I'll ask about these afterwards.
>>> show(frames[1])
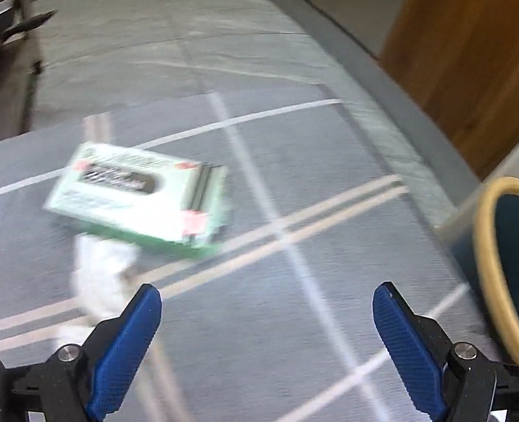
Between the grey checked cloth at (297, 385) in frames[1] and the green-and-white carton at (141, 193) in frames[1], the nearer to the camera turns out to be the grey checked cloth.
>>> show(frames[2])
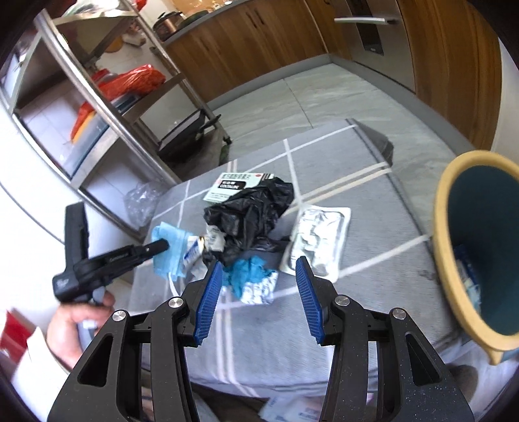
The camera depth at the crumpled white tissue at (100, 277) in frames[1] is 7.1 in.
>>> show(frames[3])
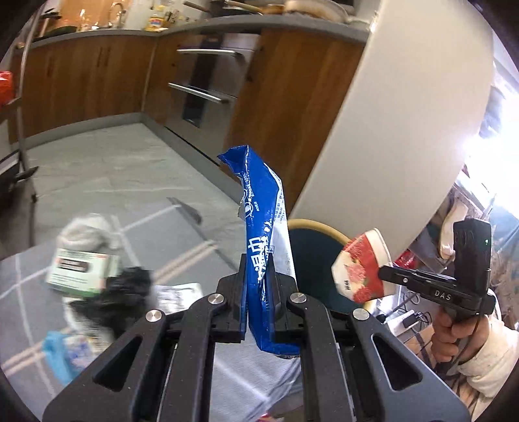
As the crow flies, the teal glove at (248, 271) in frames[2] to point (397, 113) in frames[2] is 32.8 in.
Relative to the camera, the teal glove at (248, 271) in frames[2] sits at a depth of 8.0 in.
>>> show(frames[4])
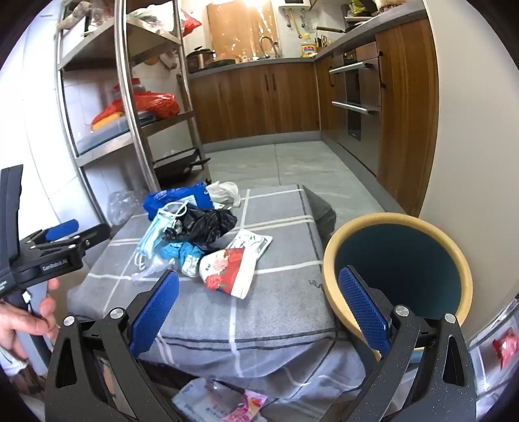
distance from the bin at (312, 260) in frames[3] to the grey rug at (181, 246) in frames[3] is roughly 12.3 in
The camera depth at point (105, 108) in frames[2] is 11.5 in.
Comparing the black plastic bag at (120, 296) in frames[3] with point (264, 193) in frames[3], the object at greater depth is the black plastic bag at (120, 296) in frames[3].
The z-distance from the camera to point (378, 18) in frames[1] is 25.7 in.
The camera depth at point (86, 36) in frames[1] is 29.8 in.
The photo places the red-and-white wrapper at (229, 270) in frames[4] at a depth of 10.8 in.
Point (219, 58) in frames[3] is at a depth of 25.9 in.
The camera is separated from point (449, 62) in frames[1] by 20.4 in.
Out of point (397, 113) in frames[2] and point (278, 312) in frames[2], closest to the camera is point (278, 312) in frames[2].
